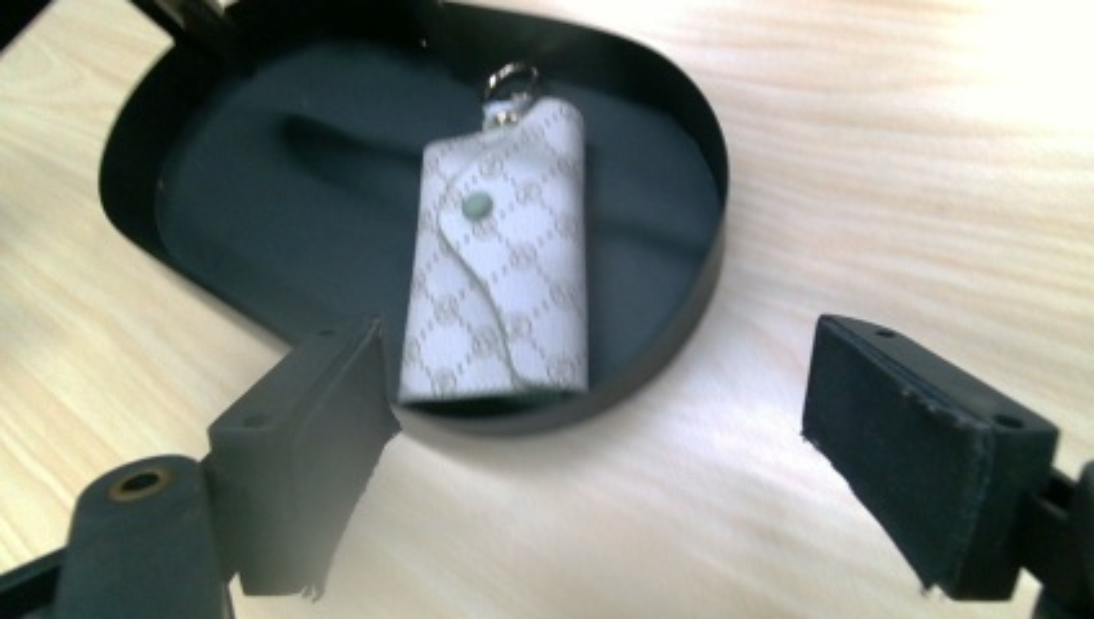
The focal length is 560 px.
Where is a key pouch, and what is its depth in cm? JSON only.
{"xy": [504, 254], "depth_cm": 17.8}
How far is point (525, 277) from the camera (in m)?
0.173
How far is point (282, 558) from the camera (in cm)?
6.8
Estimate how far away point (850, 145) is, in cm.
19.2
